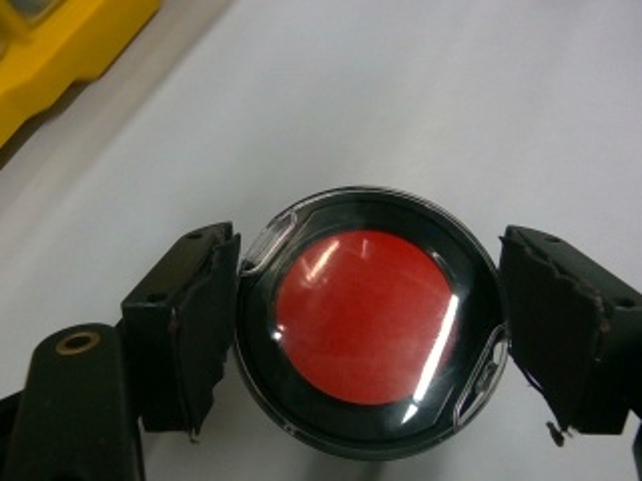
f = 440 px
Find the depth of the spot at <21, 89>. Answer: 16.0 cm
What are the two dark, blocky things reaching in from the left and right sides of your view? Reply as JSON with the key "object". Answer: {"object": "gripper fingers"}
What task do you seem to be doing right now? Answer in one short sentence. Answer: I seem to be grasping a round black item with a red face, over a white surface.
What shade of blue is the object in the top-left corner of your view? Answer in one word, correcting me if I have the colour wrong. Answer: Yellow
